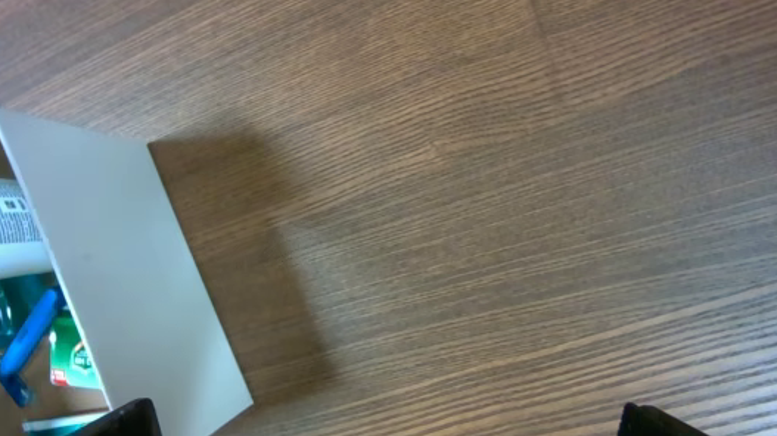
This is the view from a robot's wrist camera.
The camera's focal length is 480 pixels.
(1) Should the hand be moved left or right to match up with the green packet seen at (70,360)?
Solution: left
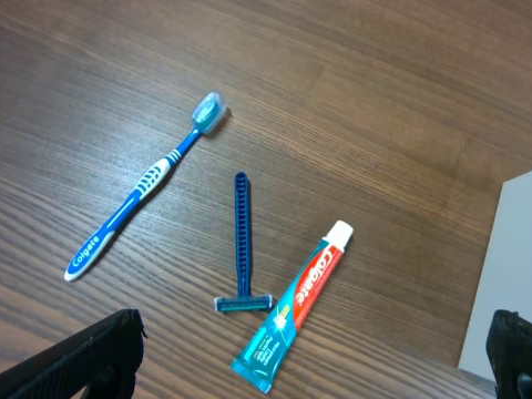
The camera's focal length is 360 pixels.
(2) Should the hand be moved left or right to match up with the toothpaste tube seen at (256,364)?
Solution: left
